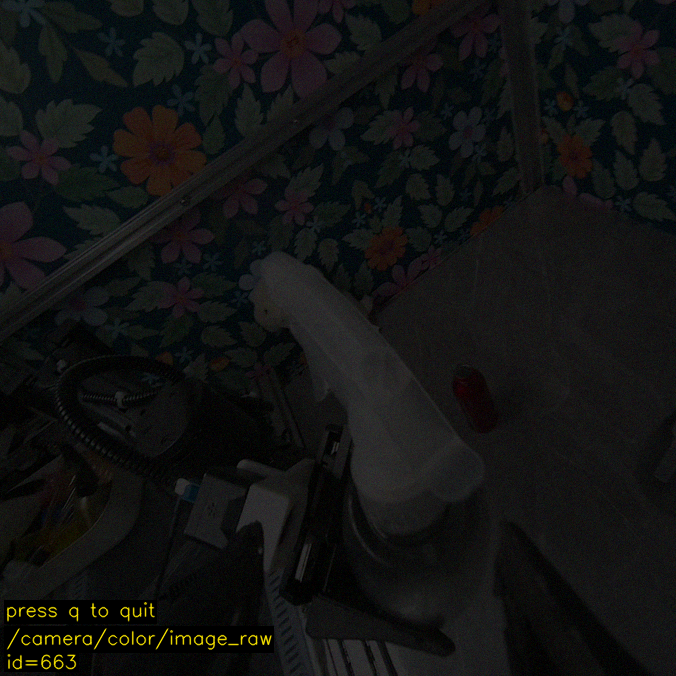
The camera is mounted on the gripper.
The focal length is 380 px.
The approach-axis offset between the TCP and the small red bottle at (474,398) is 36 cm.
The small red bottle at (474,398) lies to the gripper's right.
